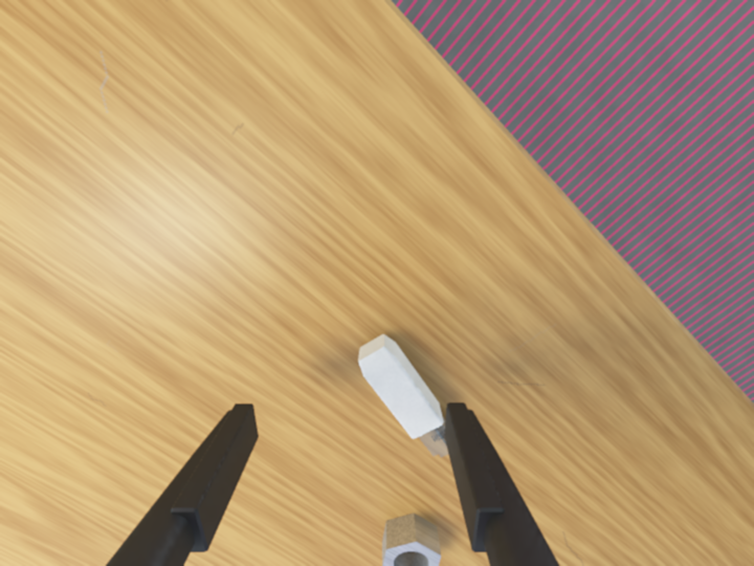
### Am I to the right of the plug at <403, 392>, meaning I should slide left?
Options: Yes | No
No

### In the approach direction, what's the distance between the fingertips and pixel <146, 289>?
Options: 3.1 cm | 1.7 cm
3.1 cm

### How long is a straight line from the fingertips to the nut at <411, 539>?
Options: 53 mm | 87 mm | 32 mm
87 mm

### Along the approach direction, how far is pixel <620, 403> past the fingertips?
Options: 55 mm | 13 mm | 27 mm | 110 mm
27 mm

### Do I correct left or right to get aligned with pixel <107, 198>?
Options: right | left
left

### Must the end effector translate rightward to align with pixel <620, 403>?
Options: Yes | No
Yes

